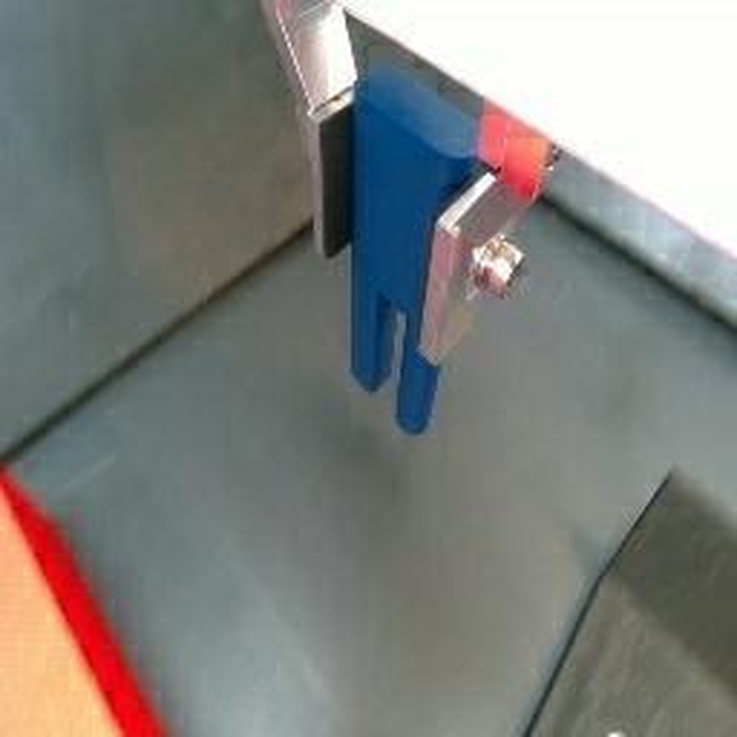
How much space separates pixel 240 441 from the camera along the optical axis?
0.210 meters

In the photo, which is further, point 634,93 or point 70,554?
point 70,554

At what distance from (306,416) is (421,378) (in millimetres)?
74

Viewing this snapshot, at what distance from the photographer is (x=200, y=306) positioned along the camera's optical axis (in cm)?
24.0

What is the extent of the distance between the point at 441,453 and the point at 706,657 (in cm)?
11.2

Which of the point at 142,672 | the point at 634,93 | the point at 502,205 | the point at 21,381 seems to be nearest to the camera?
the point at 634,93

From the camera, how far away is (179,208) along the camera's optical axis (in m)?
0.230

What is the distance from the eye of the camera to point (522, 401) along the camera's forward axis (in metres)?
0.226

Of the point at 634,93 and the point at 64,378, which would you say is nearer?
the point at 634,93

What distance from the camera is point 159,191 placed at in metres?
0.225

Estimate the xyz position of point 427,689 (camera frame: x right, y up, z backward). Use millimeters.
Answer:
(25, -88, -165)

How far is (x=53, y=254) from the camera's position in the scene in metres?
0.201

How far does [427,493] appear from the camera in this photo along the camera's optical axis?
0.201 metres

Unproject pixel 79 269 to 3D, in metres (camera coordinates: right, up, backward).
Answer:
(-0.130, 0.035, -0.207)

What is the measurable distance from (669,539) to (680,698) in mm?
41

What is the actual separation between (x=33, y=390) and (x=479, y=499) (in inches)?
7.97

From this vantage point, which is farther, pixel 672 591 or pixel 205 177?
pixel 205 177

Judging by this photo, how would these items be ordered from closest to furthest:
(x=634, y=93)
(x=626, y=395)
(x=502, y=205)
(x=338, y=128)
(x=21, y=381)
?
1. (x=634, y=93)
2. (x=502, y=205)
3. (x=338, y=128)
4. (x=21, y=381)
5. (x=626, y=395)

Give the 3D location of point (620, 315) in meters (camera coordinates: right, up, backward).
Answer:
(0.149, 0.024, -0.256)

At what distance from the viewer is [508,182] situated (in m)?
0.104

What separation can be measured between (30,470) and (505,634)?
0.210 meters

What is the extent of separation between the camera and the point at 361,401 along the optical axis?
0.223m

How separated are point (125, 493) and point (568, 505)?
0.196m
